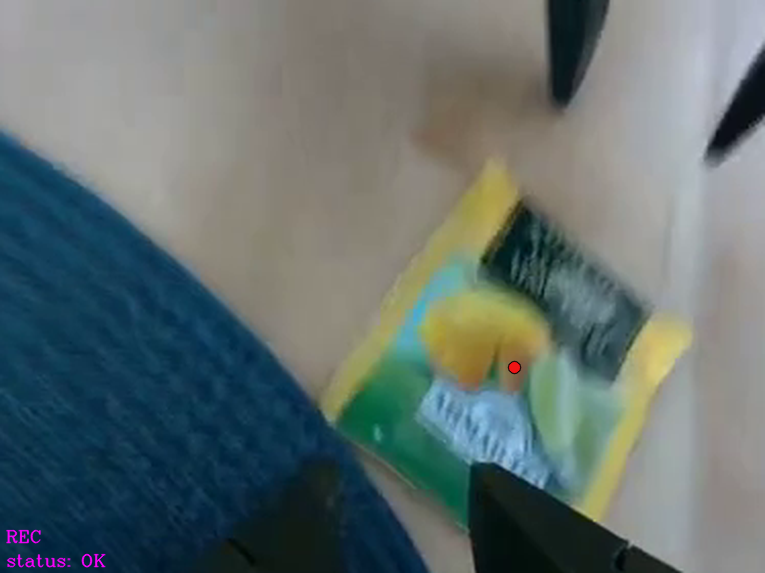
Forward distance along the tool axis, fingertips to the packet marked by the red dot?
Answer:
4.0 cm forward.
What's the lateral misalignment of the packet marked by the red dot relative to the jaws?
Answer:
About 2.5 cm to the right.
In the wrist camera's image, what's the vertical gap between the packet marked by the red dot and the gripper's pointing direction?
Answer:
Approximately 0.7 cm up.
